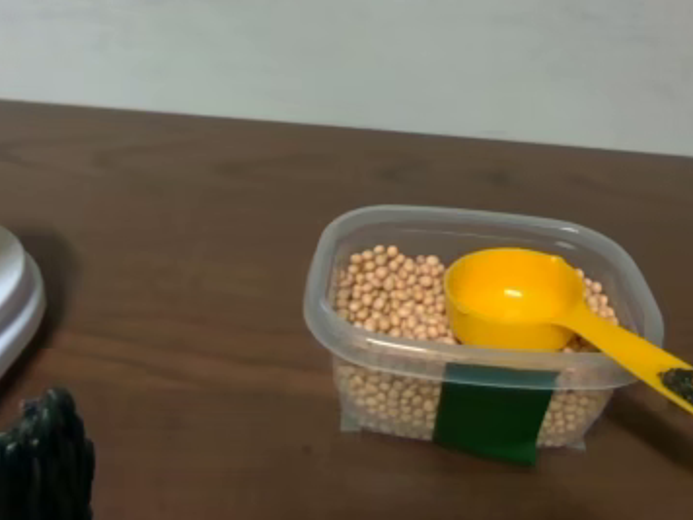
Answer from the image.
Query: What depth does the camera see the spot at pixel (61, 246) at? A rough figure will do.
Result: around 431 millimeters
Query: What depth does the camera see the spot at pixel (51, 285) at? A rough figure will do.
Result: around 394 millimeters
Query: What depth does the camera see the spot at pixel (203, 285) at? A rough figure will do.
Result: around 397 millimeters
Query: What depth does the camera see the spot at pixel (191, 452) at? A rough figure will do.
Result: around 295 millimeters
